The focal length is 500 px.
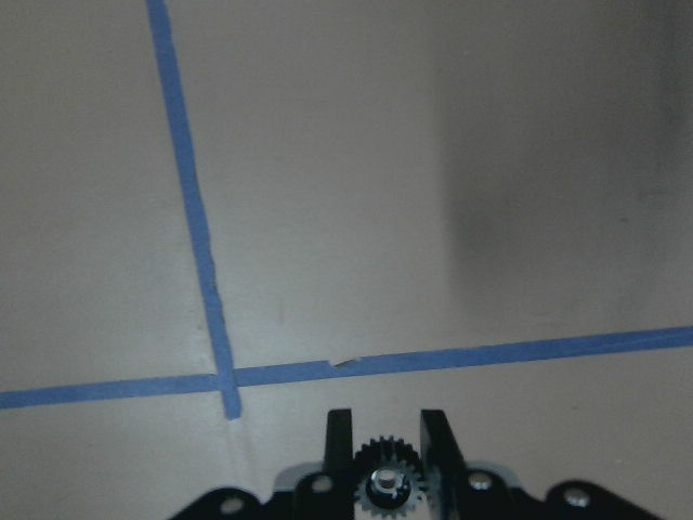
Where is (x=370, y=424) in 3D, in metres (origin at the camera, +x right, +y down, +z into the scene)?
(0.011, 0.085, 0.262)

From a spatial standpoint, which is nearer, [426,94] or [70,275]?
[426,94]

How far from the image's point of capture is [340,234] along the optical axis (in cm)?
24.5

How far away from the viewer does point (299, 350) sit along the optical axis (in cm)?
25.8

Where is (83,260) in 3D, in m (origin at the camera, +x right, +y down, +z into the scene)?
(-0.137, 0.000, 0.261)

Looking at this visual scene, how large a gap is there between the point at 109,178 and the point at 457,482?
0.719ft

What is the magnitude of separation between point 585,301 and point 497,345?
0.046 meters

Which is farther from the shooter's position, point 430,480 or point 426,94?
point 426,94

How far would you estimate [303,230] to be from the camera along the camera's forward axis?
0.246m

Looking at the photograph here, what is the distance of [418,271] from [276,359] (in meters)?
0.086

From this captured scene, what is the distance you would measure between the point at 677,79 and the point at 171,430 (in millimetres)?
300

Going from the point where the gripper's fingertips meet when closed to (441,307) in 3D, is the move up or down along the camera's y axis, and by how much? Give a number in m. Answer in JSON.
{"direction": "up", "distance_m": 0.035}

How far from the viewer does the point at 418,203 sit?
239mm

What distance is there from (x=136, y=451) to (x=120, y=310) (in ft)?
0.266

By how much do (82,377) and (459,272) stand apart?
0.686 feet

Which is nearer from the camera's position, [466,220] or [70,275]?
[466,220]

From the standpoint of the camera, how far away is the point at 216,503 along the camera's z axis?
0.343ft

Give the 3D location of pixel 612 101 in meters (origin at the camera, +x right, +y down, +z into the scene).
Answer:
(0.116, -0.070, 0.222)

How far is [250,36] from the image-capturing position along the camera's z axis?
0.232m

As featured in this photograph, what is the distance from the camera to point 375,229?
0.797 feet

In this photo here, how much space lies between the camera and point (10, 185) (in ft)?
0.845

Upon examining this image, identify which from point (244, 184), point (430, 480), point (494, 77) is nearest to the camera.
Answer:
point (430, 480)

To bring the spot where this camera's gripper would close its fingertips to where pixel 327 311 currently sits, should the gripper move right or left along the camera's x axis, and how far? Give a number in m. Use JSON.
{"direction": "left", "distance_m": 0.022}

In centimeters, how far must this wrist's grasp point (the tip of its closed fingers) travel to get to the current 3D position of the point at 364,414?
10.4

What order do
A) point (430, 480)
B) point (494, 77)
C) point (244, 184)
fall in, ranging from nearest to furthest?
point (430, 480) → point (494, 77) → point (244, 184)

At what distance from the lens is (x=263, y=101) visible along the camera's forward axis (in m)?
0.237

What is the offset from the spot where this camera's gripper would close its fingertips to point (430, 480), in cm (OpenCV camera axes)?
(1.0, 0.1, -2.5)
